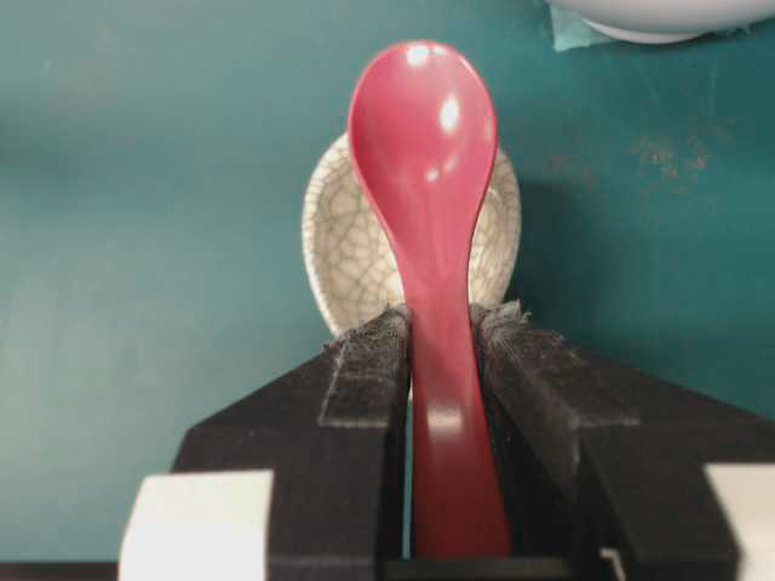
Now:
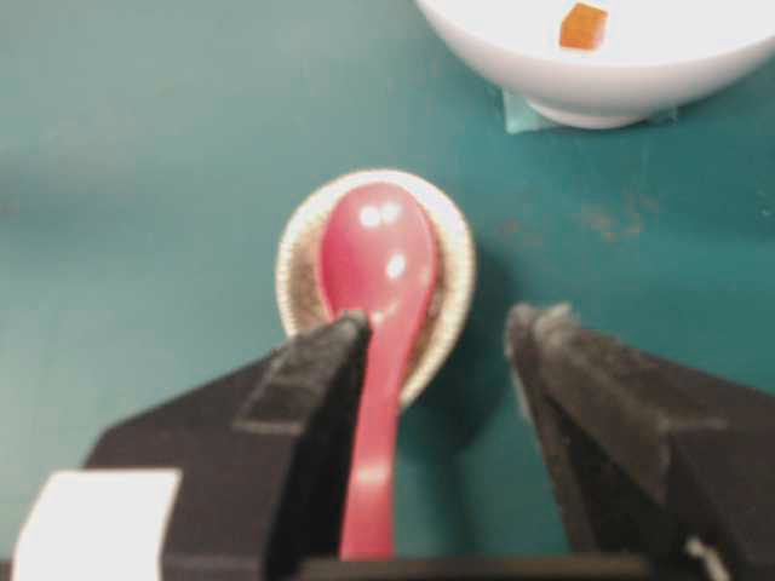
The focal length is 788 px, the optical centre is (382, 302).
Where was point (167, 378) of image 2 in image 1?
[187, 341]
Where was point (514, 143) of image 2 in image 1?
[562, 63]
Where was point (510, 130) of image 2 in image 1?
[557, 47]
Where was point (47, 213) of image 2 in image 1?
[49, 156]
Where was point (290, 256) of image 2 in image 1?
[314, 208]
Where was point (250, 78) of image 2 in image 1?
out of view
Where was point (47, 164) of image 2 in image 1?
[46, 99]
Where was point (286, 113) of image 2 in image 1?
[304, 33]
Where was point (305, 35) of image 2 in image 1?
out of view
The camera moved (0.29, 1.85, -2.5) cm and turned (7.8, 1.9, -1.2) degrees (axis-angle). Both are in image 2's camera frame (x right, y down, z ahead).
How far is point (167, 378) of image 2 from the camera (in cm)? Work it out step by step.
Match in image 1: (187, 341)
Lens distortion: small
Corrected for the turn = (187, 341) rotated by (-7.8, -1.9, 1.2) degrees = (154, 446)
Parallax in y = 446 - 378 = 68 px
Pixels from centre = 446 - 302 = 144 px
Depth = (focal length * move down - pixels from centre * move ahead) / parallax = (788 * 1.85 - 144 * (-2.5)) / 68 = (1457.8 - (-360)) / 68 = 1817.8 / 68 = 26.7 cm
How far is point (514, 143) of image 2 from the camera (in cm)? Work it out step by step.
Match in image 1: (562, 63)
Lens distortion: small
Corrected for the turn = (562, 63) rotated by (-7.8, -1.9, 1.2) degrees = (533, 181)
Parallax in y = 181 - 143 = 38 px
Pixels from centre = 181 - 302 = -121 px
Depth = (focal length * move down - pixels from centre * move ahead) / parallax = (788 * 1.85 - (-121) * (-2.5)) / 38 = (1457.8 - 302.5) / 38 = 1155.3 / 38 = 30.4 cm
